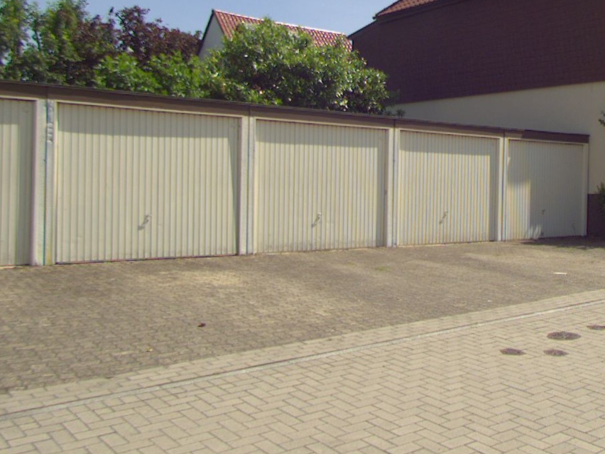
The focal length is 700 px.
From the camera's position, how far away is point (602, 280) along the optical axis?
8.99 m

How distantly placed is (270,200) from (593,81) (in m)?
9.00

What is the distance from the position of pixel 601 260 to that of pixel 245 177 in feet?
19.5

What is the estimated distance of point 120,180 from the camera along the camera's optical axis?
34.6 ft

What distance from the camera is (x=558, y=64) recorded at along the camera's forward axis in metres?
16.7

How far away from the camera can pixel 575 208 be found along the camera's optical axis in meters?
16.0

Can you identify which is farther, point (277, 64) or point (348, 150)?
point (277, 64)

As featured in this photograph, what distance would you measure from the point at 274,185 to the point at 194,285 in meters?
3.58

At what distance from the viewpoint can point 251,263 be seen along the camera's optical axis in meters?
10.6

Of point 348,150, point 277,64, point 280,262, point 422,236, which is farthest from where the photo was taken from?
point 277,64

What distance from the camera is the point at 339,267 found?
10.2 metres

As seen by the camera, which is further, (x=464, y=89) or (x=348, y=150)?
(x=464, y=89)

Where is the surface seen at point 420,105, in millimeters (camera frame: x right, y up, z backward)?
(3665, 3620, -21412)

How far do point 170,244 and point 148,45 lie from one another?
2459 cm

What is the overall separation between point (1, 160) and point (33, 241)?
1104mm

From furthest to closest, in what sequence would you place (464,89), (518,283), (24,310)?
(464,89) > (518,283) > (24,310)

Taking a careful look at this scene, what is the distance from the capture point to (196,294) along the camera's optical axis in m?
8.07

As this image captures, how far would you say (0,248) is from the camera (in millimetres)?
9868

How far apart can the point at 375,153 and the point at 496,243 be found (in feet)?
10.2

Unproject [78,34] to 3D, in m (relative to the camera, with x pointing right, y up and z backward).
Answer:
(-9.92, 8.36, -32.88)

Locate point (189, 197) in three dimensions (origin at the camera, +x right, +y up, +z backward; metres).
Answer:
(-1.69, 0.44, -11.08)

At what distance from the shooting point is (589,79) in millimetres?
15982
